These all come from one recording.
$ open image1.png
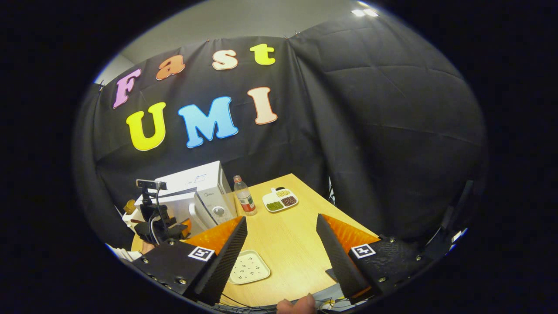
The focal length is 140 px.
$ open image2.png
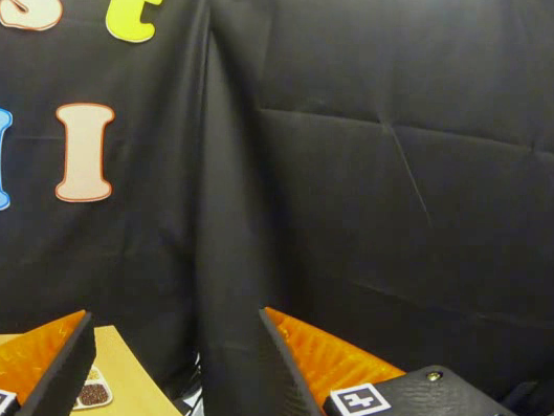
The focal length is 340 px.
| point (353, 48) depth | 26.5 inches |
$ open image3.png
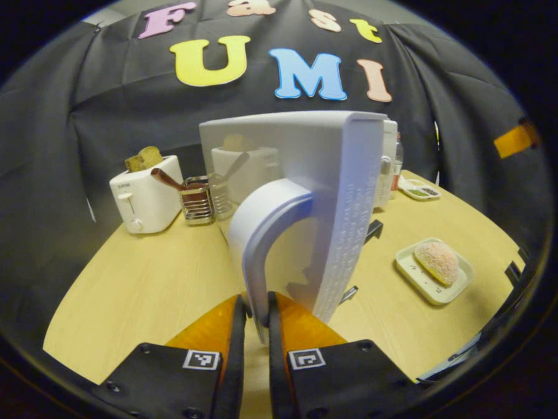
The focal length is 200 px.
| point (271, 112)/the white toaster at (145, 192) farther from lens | point (271, 112) |
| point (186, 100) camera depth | 25.9 inches |
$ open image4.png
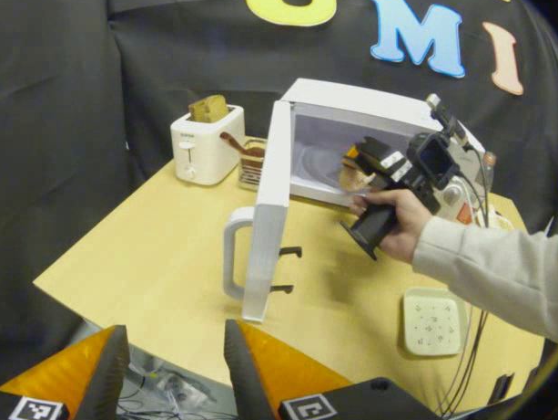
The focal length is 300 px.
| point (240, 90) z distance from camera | 39.9 inches |
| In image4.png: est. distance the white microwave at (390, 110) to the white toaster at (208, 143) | 18.1 inches |
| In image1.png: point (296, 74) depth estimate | 32.4 inches |
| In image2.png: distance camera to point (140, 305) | 35.3 inches |
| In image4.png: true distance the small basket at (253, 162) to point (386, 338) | 21.7 inches |
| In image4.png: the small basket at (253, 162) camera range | 28.7 inches |
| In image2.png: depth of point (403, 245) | 23.7 inches |
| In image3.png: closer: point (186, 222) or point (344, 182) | point (344, 182) |
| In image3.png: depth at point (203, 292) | 11.5 inches |
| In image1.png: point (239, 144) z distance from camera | 32.3 inches |
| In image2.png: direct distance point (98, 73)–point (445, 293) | 38.1 inches |
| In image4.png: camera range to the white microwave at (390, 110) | 24.0 inches |
